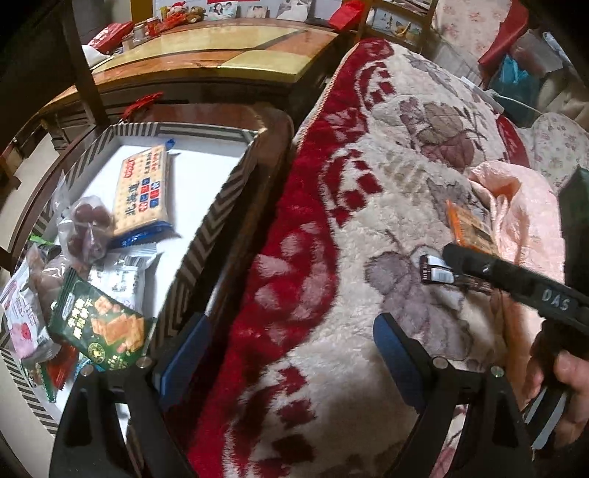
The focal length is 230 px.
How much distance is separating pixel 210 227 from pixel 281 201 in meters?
0.094

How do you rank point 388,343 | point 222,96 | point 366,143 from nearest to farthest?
point 388,343
point 366,143
point 222,96

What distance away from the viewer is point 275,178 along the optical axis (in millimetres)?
221

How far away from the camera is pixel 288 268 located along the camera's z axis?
187mm

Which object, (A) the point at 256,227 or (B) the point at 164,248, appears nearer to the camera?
(B) the point at 164,248

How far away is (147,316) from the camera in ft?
0.460

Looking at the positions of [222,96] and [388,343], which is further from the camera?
[222,96]

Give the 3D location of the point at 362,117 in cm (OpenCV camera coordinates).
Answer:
(11.6, -22.3, 30.9)

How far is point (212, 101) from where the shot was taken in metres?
0.418

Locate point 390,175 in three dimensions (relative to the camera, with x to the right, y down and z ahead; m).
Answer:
(0.121, -0.096, 0.247)

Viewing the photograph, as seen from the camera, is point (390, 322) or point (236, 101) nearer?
point (390, 322)

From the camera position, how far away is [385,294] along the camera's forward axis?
0.178 m

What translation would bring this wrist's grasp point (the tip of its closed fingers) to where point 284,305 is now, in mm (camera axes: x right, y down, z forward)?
(-5, 5, 41)

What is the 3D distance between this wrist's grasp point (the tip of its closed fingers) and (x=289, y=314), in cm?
4.0

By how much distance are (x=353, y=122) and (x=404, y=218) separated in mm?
194

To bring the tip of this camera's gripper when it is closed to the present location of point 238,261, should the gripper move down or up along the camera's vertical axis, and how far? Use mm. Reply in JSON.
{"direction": "up", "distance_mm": 29}

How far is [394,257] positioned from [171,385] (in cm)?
19.9

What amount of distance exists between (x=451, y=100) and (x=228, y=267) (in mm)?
482

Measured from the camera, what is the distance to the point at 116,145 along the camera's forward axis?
0.213 metres

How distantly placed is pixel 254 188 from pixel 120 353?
0.176 m

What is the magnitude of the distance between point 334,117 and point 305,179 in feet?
0.514

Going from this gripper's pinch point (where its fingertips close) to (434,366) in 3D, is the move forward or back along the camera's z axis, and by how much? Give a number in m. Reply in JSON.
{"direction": "back", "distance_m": 0.066}

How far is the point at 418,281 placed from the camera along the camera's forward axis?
0.625 ft

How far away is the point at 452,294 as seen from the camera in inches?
7.47

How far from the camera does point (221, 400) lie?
14.2 centimetres

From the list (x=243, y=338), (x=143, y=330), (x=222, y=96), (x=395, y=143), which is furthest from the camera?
(x=222, y=96)

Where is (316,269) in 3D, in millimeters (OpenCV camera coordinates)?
(21, 14, 188)
